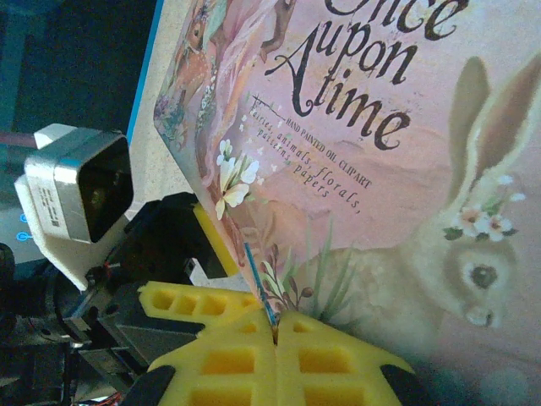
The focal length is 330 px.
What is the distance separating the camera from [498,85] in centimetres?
6.8

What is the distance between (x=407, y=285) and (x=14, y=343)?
0.782 ft

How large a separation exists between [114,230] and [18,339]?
9.5cm

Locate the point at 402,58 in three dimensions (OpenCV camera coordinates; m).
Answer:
(0.034, -0.039, 0.086)

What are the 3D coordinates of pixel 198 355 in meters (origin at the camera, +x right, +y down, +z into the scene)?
(-0.015, 0.031, 0.068)

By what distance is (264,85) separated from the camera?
134mm

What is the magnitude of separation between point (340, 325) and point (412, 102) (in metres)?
0.06

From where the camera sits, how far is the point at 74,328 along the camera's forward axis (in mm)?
154

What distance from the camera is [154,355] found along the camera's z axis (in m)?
0.14

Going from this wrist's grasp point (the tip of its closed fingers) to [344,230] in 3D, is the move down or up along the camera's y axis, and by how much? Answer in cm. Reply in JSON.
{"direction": "up", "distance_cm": 2.8}

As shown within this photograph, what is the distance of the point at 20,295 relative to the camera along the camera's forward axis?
186 millimetres

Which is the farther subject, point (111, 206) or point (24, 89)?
point (24, 89)

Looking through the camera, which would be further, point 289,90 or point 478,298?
point 289,90

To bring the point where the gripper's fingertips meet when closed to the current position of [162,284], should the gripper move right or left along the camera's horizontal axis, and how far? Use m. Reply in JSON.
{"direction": "left", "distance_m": 0.051}

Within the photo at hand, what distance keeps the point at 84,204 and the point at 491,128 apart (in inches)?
5.66

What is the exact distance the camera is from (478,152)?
0.226ft

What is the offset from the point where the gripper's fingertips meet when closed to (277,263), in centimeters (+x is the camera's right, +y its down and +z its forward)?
(0.1, -1.5, 2.0)

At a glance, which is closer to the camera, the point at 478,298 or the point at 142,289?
the point at 478,298

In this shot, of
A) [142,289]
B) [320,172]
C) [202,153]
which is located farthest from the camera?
[202,153]

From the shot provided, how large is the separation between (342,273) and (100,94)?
2.137 feet

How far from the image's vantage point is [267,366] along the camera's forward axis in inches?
2.51

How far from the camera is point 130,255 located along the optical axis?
0.565 feet

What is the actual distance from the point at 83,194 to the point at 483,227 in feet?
0.46

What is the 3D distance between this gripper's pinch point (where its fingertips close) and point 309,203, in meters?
0.04

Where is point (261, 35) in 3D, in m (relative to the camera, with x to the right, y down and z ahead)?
(-0.004, -0.073, 0.140)

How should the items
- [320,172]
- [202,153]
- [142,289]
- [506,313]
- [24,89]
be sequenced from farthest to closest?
[24,89] > [202,153] > [142,289] > [320,172] > [506,313]

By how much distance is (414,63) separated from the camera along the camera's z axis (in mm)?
83
